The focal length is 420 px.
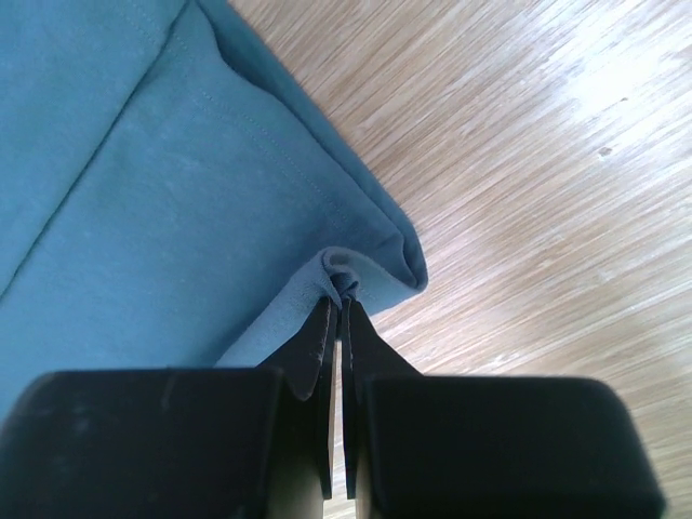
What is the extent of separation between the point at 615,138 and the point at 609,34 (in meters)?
0.04

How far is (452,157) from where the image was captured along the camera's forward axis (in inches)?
6.90

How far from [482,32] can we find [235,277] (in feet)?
0.52

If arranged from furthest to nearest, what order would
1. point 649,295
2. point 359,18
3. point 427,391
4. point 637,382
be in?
1. point 637,382
2. point 649,295
3. point 359,18
4. point 427,391

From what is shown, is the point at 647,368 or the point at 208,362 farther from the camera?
the point at 208,362

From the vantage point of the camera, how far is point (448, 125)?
0.17 meters

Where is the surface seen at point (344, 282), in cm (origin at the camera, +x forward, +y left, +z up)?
(16.1, 0.1, -0.9)

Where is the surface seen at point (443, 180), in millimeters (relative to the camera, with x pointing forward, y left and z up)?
(181, -41, 34)

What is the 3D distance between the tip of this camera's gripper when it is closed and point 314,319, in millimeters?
32

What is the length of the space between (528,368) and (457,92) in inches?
5.69

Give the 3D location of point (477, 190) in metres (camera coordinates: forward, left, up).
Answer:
(0.180, -0.055, 0.029)

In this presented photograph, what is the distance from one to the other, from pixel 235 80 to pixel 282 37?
0.085 feet

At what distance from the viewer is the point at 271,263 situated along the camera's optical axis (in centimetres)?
21.5

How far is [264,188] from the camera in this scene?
19.4 cm

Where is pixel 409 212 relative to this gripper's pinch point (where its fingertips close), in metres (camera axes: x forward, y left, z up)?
(0.041, -0.030, 0.039)

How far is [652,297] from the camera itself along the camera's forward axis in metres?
0.19

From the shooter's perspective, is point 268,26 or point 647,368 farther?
point 647,368

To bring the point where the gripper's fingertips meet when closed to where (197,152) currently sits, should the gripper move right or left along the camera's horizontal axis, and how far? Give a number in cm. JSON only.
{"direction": "left", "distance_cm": 6.5}

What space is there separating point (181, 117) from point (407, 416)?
184 millimetres

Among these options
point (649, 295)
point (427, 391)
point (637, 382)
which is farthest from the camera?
point (637, 382)

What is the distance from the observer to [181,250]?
0.22 meters

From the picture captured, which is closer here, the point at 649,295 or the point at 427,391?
the point at 427,391

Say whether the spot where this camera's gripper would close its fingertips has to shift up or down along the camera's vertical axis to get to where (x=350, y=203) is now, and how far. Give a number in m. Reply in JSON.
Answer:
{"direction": "up", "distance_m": 0.043}

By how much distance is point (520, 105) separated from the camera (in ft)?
0.53

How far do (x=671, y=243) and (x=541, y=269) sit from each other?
0.05 meters

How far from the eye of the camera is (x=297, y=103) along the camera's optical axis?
0.17 m

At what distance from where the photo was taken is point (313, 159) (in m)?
0.18
